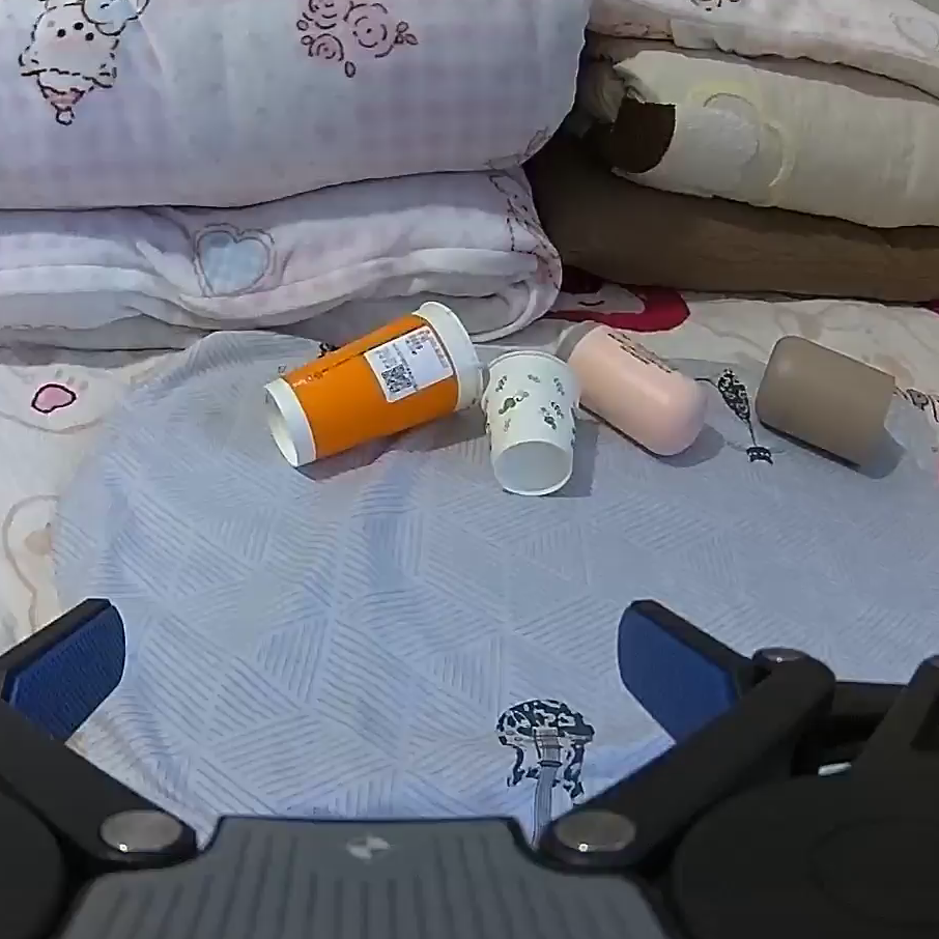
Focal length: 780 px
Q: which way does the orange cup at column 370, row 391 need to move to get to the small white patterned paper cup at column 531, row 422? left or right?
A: right
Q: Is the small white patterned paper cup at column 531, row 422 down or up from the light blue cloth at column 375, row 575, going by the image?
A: up
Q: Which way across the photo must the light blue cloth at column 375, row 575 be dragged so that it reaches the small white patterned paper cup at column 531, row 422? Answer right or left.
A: right
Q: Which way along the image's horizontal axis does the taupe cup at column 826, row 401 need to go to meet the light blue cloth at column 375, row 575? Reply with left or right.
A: left
